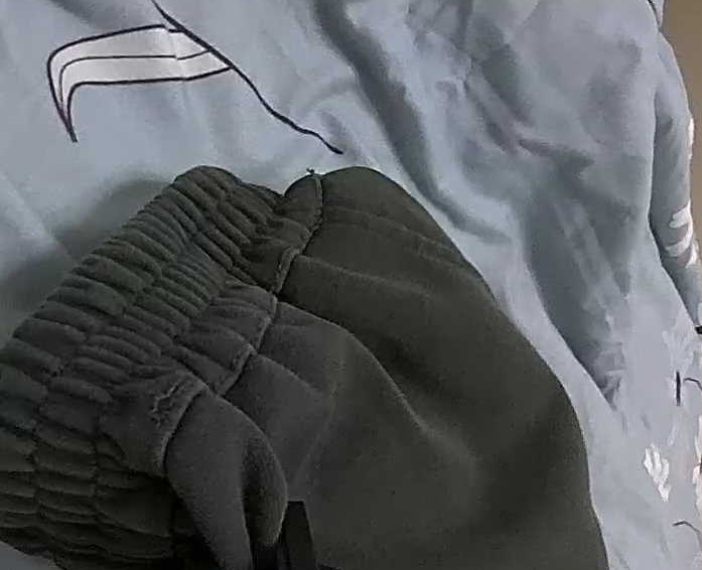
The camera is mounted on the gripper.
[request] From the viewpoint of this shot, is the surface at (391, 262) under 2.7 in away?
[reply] No.
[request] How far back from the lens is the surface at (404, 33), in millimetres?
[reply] 231 mm.
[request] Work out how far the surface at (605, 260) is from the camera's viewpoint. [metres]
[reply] 0.342 m.
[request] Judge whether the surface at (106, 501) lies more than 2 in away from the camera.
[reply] Yes.
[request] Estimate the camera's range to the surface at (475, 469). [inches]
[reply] 6.3 in.
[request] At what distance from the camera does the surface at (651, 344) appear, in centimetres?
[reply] 65.1 cm.
